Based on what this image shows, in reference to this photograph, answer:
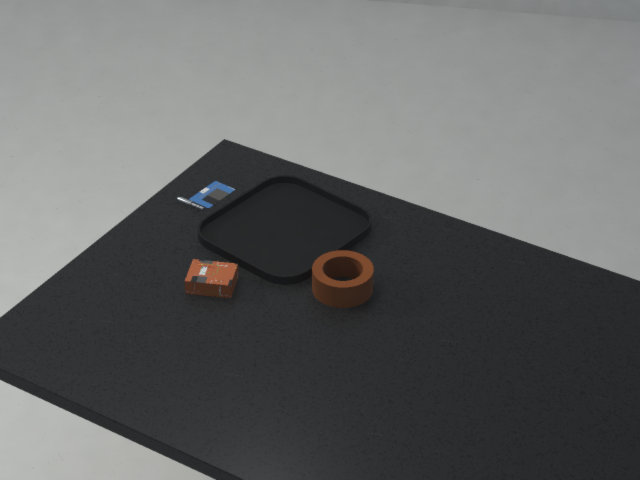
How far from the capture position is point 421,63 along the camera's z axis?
208.65 inches

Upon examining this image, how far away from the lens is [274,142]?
4.866 metres

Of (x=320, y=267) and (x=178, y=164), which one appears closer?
(x=320, y=267)

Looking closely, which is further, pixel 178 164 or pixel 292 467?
pixel 178 164

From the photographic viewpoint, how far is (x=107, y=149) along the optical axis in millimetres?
4829

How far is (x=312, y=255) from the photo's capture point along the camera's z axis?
2842 millimetres

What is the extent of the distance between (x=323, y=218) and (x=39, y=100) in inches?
94.33

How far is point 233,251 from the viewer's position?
285.2 cm

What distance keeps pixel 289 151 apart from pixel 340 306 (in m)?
2.152

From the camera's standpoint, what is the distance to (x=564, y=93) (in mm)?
5129

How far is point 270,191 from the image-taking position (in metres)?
3.021

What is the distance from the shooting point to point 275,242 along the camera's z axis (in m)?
2.877

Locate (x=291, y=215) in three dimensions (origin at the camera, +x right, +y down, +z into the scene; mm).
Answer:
(-58, -49, 2951)

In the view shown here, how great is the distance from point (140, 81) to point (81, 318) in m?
2.607

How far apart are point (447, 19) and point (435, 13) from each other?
65mm

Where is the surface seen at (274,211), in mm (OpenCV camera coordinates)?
(-92, -58, 2963)

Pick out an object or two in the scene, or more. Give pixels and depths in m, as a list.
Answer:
- card [212, 194]: 3.015 m

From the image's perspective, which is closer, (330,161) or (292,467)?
(292,467)
